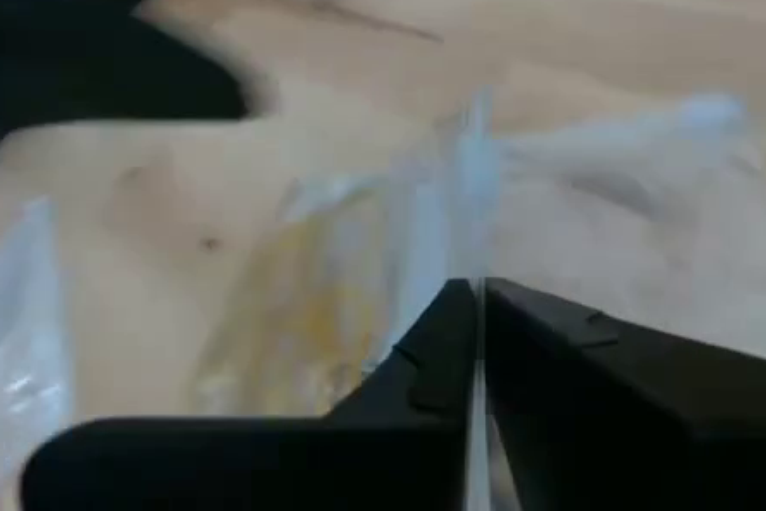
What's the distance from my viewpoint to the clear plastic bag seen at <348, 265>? 8.3 inches
